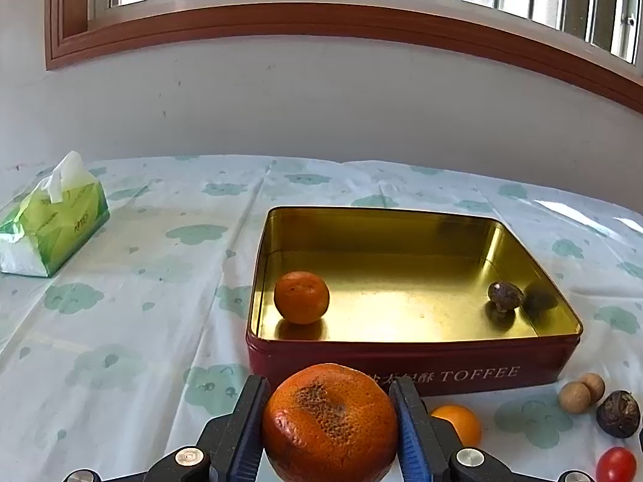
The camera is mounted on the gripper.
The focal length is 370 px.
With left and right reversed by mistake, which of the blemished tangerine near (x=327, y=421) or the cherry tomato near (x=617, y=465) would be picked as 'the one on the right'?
the blemished tangerine

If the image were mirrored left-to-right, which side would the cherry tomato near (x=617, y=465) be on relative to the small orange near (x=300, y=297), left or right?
left

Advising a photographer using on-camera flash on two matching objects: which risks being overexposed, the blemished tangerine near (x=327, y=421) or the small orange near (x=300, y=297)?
the blemished tangerine

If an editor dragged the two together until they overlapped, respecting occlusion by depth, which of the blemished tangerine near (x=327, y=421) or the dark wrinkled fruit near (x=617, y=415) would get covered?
the dark wrinkled fruit

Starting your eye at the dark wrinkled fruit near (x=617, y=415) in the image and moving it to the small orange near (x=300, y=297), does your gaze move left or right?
left

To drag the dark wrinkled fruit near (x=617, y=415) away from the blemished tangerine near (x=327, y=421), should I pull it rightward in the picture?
yes

